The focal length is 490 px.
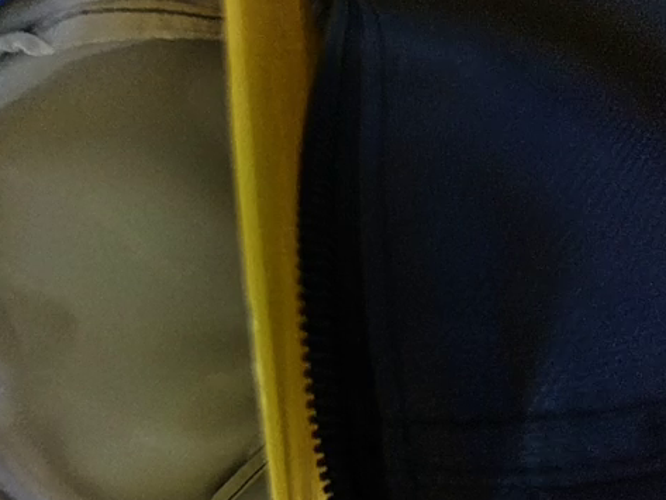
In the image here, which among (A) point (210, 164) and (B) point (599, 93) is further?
(A) point (210, 164)

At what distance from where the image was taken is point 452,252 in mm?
161

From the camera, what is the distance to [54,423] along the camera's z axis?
17.5 centimetres

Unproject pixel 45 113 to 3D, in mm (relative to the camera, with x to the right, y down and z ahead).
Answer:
(-133, -66, 194)

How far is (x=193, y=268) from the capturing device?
203 millimetres

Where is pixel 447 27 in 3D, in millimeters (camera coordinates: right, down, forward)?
(45, -88, 176)

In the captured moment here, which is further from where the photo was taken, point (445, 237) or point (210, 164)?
point (210, 164)

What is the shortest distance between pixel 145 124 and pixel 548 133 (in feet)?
0.55

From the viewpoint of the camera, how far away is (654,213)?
0.14 meters

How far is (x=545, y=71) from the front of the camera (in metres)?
0.16

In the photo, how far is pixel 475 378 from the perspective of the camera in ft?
0.50

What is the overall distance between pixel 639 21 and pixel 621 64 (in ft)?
0.07

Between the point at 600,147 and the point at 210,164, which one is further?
the point at 210,164

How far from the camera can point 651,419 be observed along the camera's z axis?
127 millimetres

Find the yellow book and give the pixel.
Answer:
(271,262)

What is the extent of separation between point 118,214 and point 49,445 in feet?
0.35

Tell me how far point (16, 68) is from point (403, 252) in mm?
200

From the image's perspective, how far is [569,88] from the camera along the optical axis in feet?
0.51
